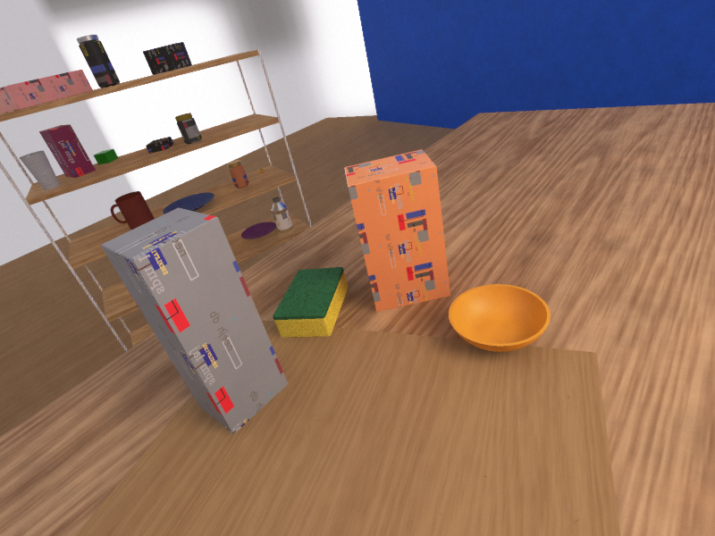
<question>What's the as-the-crow-flies distance from the box located at (200, 312) to the spot at pixel (506, 314)? Tell me briefly.</question>
<answer>I get 0.312 metres.</answer>
<question>From the camera's viewpoint, is the sponge located at (312, 303) closer in than the spot at pixel (553, 151)? (Y/N)</question>
<answer>Y</answer>
<question>For the spot at pixel (214, 331) and the bowl located at (499, 317), which is farther from the camera? Tell me briefly.</question>
<answer>Farther: the bowl located at (499, 317)</answer>
<question>Depth reading at the spot at pixel (199, 194)? Tell me briefly.</question>
<answer>Roughly 1.674 metres from the viewpoint.</answer>
